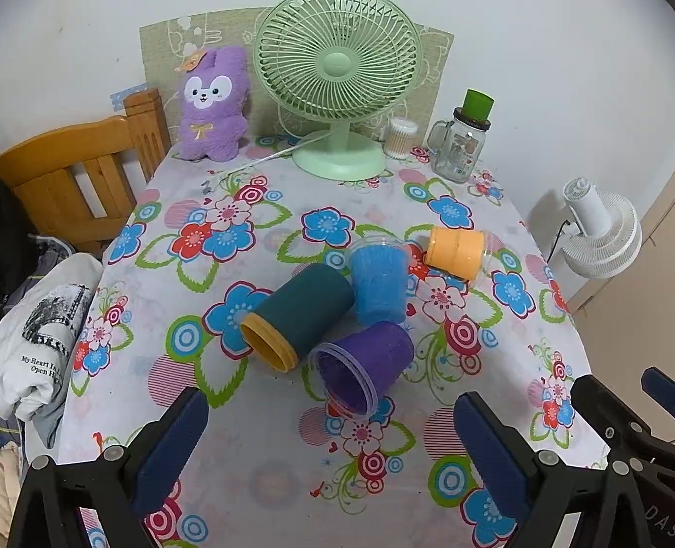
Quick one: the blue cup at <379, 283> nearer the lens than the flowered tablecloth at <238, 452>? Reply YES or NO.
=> NO
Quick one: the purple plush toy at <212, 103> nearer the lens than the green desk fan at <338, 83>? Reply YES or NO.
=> NO
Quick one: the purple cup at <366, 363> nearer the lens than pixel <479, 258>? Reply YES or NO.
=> YES
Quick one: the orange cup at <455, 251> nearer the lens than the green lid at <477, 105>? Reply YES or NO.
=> YES
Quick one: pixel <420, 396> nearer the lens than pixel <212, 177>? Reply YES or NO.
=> YES
